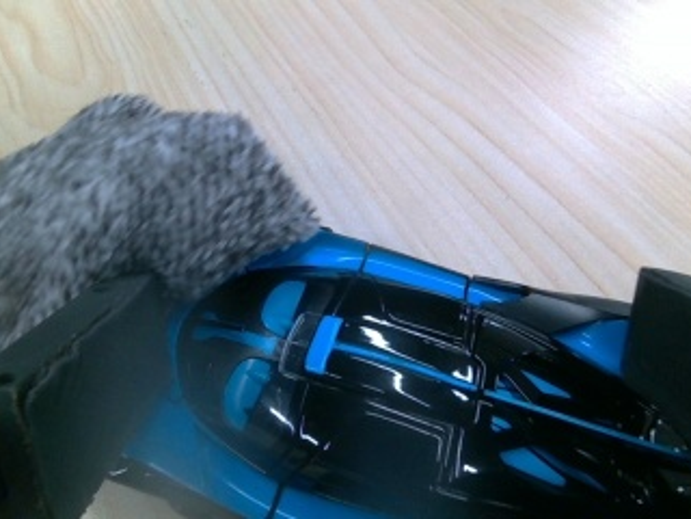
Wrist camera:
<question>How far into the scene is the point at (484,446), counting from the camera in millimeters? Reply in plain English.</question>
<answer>The point at (484,446) is at a depth of 83 mm.</answer>
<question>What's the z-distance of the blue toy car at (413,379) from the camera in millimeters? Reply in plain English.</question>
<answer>From the viewpoint of this photo, the blue toy car at (413,379) is 86 mm away.</answer>
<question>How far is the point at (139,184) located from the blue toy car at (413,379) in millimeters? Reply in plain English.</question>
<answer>The distance from the point at (139,184) to the blue toy car at (413,379) is 61 mm.</answer>
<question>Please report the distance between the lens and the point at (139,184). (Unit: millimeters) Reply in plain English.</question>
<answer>The camera sees the point at (139,184) at a depth of 84 mm.</answer>
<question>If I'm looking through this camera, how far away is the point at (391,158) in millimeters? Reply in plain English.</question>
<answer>The photo places the point at (391,158) at a depth of 157 mm.</answer>
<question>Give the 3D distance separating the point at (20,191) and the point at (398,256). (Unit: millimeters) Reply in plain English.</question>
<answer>The point at (20,191) and the point at (398,256) sit about 76 mm from each other.</answer>
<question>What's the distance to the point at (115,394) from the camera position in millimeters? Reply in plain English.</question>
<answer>From the lens, the point at (115,394) is about 69 mm away.</answer>
